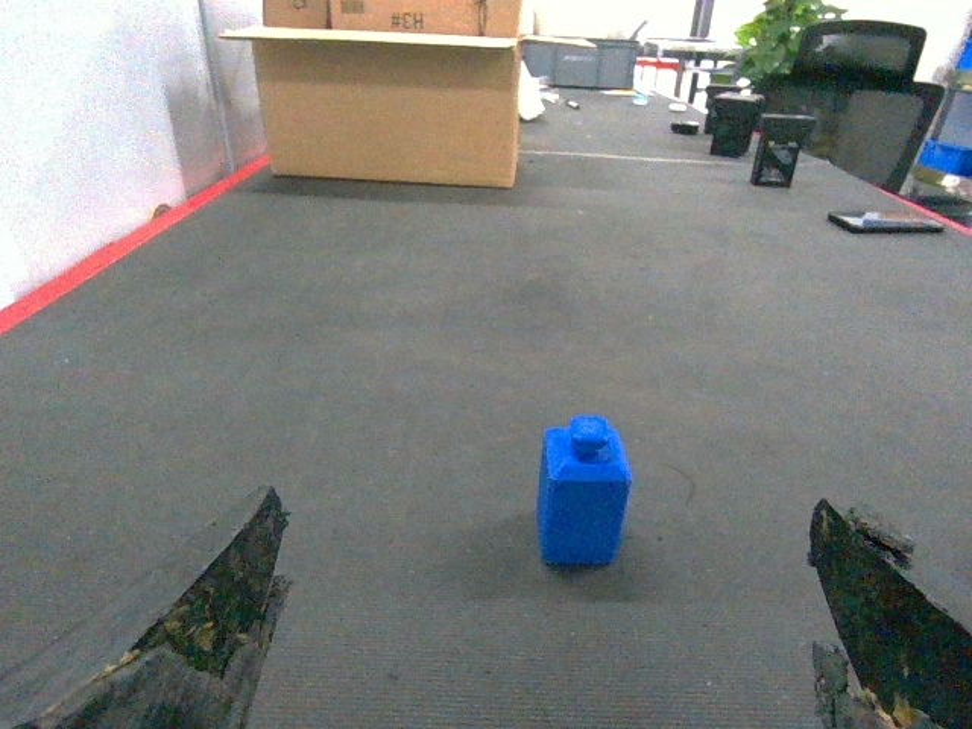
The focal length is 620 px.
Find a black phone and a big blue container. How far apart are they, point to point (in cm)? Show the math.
Black phone: at (902, 220), depth ~ 101.1 cm
Big blue container: at (585, 474), depth ~ 33.3 cm
Gap in the image plane ~ 70.0 cm
Depth gap = 101.1 - 33.3 = 67.8 cm
Distance = sqrt(gap in the image plane**2 + depth gap**2) = sqrt(70.0**2 + 67.8**2) = 97.5 cm
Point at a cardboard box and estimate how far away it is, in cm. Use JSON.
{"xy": [433, 22], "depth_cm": 101.8}
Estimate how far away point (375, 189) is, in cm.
109.5
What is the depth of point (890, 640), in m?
0.081
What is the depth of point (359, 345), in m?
0.596
